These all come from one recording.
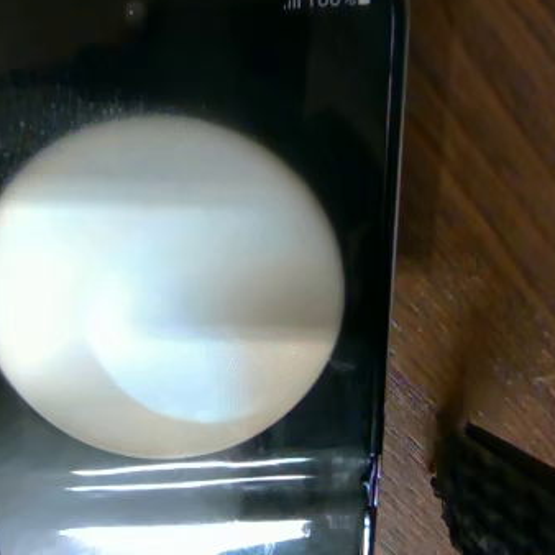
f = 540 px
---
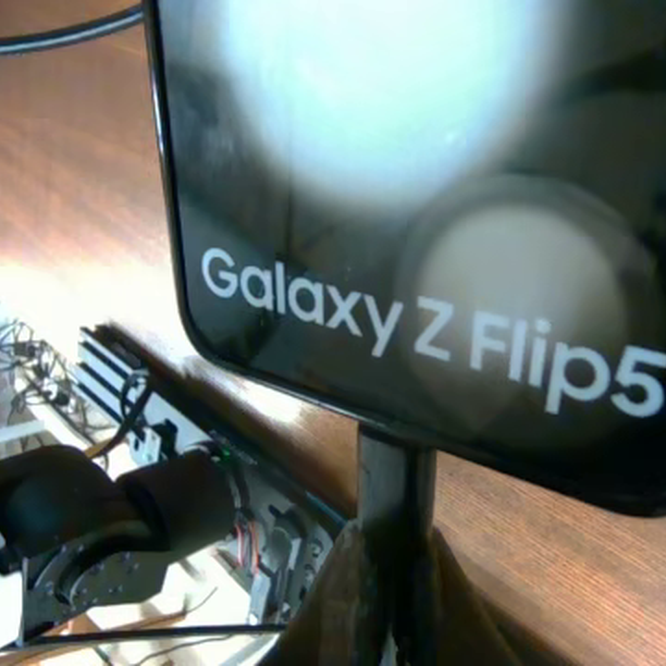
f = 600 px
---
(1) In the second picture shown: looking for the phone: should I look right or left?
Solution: right
